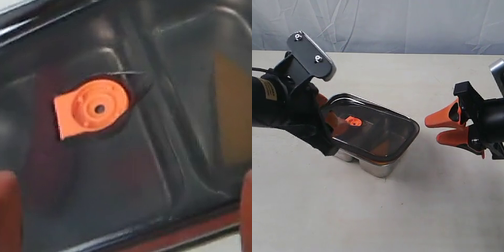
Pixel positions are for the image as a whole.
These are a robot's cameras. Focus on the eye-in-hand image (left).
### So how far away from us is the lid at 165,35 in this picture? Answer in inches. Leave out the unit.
12.3

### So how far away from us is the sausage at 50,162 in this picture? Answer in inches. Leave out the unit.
11.8

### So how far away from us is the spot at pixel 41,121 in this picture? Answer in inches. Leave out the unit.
12.1

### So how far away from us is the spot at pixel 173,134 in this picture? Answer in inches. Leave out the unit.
11.5

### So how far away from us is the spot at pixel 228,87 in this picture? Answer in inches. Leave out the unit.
11.6

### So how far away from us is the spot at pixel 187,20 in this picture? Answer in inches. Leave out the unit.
12.4

